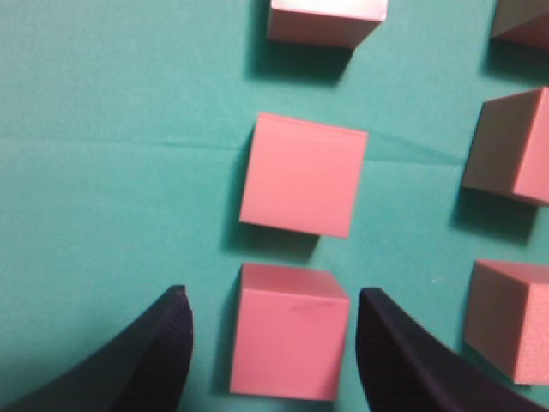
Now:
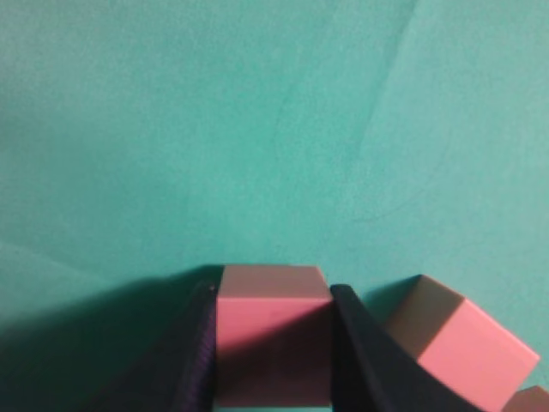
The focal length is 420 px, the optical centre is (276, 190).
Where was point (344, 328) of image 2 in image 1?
on the gripper
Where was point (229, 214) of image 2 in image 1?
out of view
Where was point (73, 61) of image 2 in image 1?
out of view
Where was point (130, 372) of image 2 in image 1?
on the gripper
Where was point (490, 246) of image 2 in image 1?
out of view
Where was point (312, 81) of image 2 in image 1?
out of view
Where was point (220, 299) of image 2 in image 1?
on the gripper
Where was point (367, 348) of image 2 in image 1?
on the gripper
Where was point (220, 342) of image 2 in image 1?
moved
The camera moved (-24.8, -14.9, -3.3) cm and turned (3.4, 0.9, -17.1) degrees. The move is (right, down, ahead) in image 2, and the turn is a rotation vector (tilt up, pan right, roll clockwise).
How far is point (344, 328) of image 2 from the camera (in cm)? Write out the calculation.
Match in image 1: it moves with the camera, so can't triangulate
Estimated depth ≈ 9.6 cm
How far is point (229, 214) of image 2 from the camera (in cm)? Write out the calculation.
Match in image 1: out of view, so can't triangulate
Estimated depth ≈ 14.8 cm
